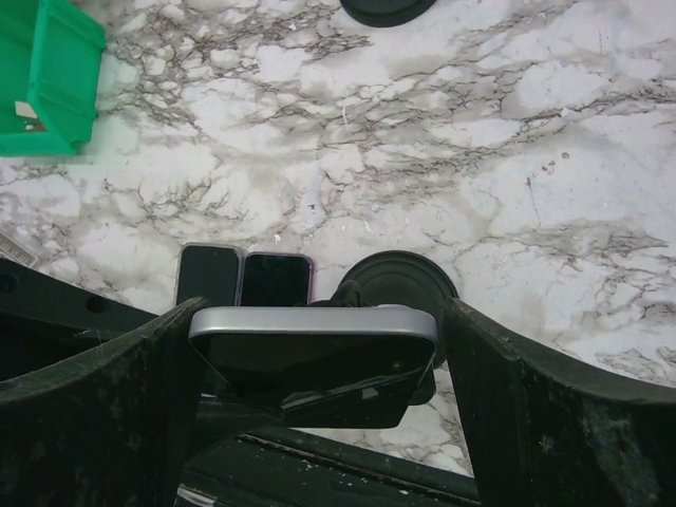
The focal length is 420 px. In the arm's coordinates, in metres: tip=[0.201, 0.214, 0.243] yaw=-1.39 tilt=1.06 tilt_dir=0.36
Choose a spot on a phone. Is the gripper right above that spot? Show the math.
Phone: pixel (278, 279)
Spot straight below the gripper: (325, 310)
Gap right in the picture ≈ -0.129 m
Gap up in the picture ≈ 0.039 m
Picture right, in the arm's axes = (cos(yaw), sin(yaw)) = (cos(-1.39), sin(-1.39)) = (0.180, -0.984)
Picture up, in the arm's axes = (-sin(yaw), cos(yaw)) = (0.984, 0.180)
Move = gap right · picture right + gap up · picture up = -0.129 · (0.180, -0.984) + 0.039 · (0.984, 0.180) = (0.015, 0.134) m
Target = tip + move = (0.201, 0.214) + (0.015, 0.134) = (0.216, 0.348) m
Length of the move = √(0.015² + 0.134²) = 0.135 m
Lined up (within 0.02 m)? 0.135 ≥ 0.02, so no
